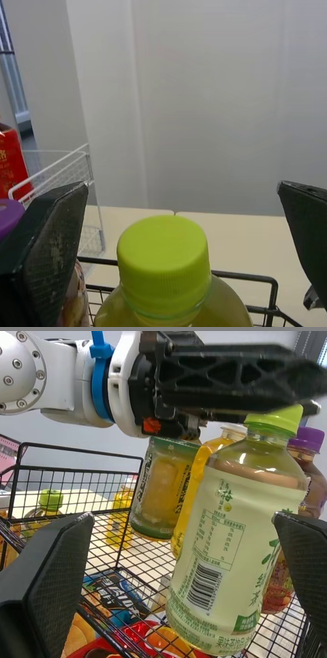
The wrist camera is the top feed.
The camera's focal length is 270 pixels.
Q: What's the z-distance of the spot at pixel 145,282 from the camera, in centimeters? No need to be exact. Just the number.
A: 8
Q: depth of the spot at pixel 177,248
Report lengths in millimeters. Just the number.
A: 82
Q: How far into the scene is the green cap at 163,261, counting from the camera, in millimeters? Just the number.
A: 77
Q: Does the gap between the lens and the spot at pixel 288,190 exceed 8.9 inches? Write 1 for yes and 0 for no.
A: 0
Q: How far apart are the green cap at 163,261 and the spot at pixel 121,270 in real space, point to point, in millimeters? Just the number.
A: 15
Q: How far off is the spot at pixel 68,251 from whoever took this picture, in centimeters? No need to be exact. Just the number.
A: 8
